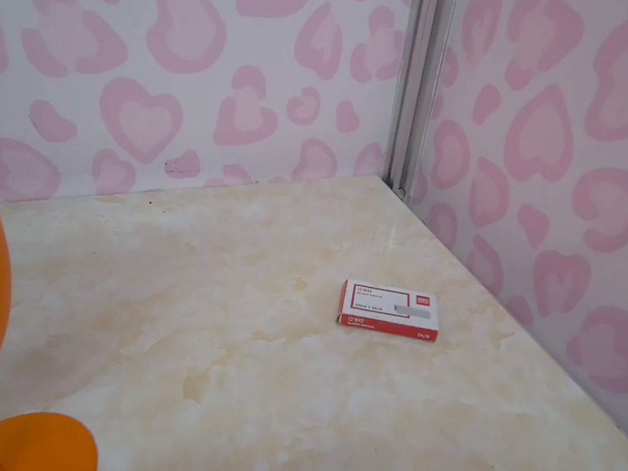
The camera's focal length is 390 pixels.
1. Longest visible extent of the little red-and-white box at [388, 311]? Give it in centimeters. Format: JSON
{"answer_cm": 7.1}
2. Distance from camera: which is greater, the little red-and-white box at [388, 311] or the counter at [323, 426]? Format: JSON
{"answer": "little red-and-white box"}
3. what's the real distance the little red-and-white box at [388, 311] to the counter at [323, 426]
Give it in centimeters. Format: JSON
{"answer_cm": 9.5}
